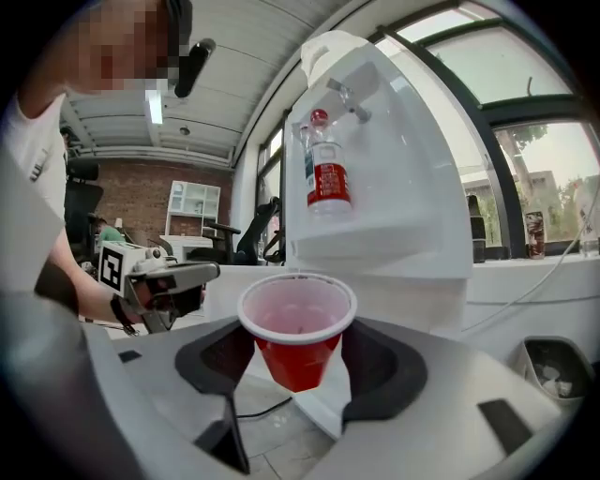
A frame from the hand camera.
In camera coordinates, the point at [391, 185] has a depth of 14 cm.
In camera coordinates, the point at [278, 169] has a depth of 183 cm.
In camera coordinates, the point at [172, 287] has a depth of 15 cm.
